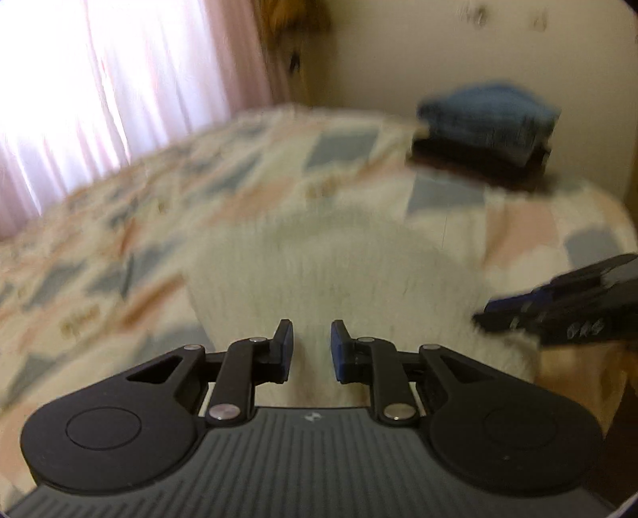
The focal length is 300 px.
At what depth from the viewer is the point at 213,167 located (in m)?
0.74

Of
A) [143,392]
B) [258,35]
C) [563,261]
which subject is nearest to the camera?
[143,392]

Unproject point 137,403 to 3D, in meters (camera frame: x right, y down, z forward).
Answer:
(-0.043, 0.035, 0.056)

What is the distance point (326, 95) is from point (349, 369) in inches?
93.02

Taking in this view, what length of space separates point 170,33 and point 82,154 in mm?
895

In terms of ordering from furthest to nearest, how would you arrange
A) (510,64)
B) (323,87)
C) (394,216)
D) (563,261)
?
(323,87) > (510,64) > (394,216) > (563,261)

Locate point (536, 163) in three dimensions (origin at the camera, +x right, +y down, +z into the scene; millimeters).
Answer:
(413, -179, 433)

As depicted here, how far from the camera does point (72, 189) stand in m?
1.30

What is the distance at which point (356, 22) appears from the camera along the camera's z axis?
1.45 metres

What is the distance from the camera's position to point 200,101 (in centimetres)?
159.1

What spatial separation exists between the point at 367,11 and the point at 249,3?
0.77 m

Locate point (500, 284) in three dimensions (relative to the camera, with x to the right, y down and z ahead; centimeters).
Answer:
(20.0, 2.9, 28.5)

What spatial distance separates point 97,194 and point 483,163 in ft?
3.76

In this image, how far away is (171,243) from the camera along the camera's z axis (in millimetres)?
466

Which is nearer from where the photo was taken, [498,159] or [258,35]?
[498,159]

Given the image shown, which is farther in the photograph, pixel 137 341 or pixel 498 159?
pixel 498 159

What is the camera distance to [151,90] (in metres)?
1.35

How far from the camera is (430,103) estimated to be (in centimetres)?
47.2

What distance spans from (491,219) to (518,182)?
126 mm

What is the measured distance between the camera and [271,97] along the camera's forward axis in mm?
1821

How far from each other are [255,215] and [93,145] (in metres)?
1.55

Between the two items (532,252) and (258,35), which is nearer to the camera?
(532,252)

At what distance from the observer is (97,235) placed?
0.54 meters
